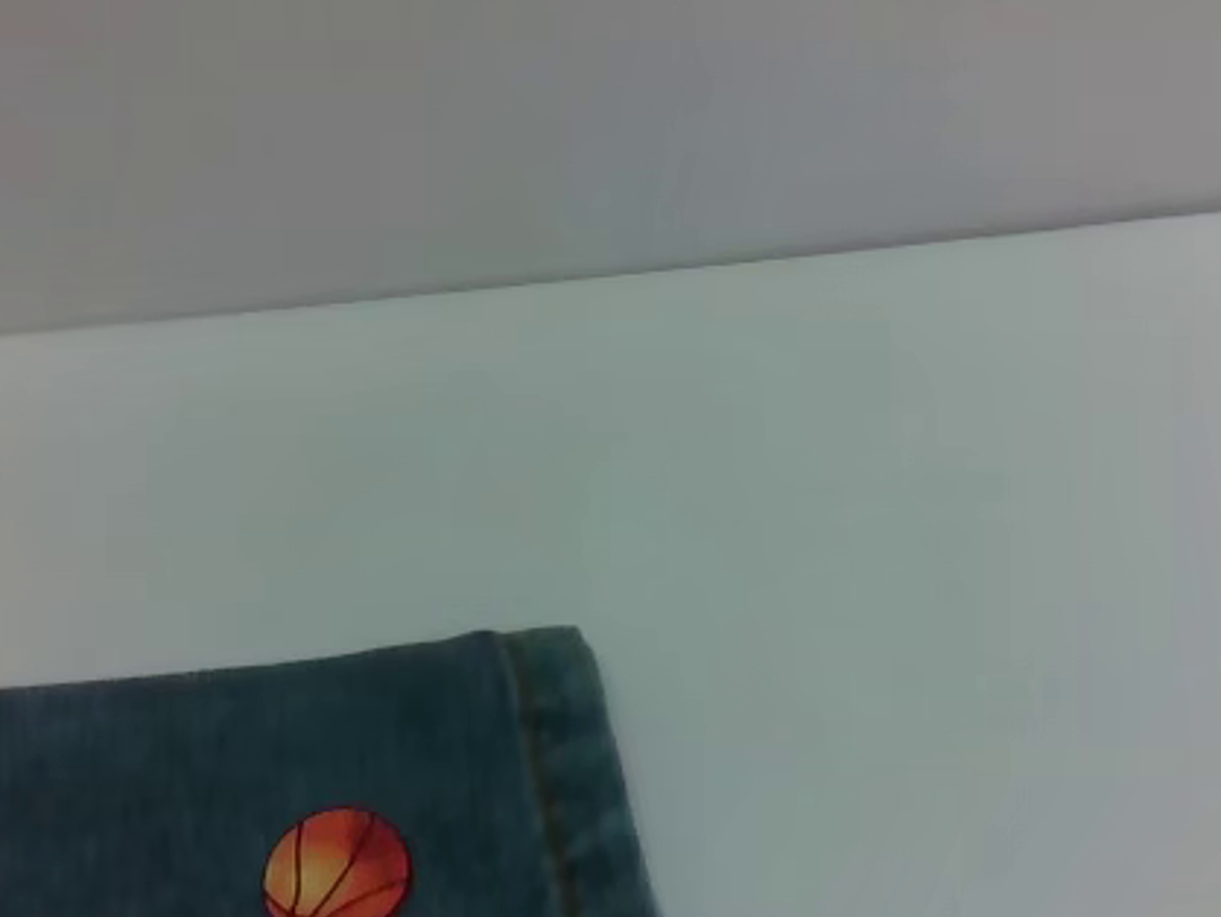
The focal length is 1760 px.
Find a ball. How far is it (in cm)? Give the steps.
Location: (340, 871)
Edges: (267, 873), (413, 873)
Size in the image = 413 − 267 = 146 px
Actual size ≈ 2.8 cm
Distance = focal length × actual size / size in the image = 1760 × 2.8 / 146 = 33.8 cm
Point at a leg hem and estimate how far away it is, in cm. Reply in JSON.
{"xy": [568, 822], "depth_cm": 33.8}
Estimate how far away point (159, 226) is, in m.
0.41
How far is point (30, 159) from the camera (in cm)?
39.0
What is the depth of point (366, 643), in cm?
37.1
